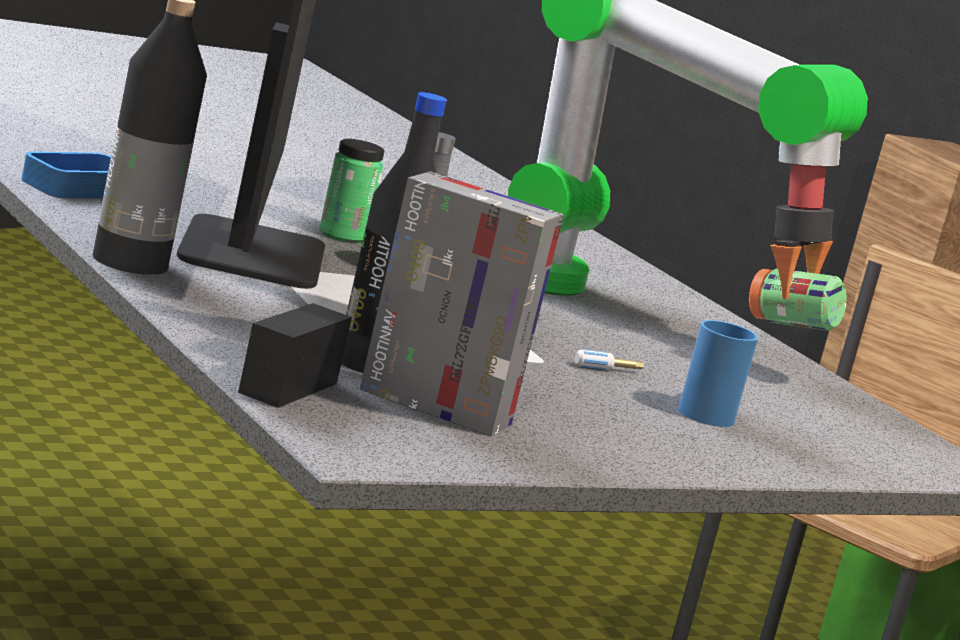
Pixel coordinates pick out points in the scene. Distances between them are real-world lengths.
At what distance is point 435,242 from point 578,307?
616 millimetres

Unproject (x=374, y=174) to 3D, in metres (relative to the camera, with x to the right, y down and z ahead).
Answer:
(-0.136, -0.187, 2.886)

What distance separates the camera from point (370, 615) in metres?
4.159

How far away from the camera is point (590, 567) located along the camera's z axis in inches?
183.10

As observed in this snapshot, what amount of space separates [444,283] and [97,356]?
10.018 feet

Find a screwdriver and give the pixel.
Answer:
[603, 361]

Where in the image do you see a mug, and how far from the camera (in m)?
[717,373], 2.488 m

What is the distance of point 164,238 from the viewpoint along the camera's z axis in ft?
8.388

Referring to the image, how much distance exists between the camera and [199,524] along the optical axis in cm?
438.6

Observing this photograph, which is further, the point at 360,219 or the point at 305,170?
the point at 305,170

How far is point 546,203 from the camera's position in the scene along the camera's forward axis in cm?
286.9

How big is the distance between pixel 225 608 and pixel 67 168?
53.71 inches

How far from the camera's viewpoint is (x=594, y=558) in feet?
15.438

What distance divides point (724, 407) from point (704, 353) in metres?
0.065

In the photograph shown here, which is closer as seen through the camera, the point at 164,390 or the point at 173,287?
the point at 173,287

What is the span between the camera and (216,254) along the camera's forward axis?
2667 millimetres

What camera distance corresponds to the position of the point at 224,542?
4.329m

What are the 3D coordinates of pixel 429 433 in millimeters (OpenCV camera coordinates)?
(-51, 114, 2254)

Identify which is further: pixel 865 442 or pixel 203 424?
pixel 203 424
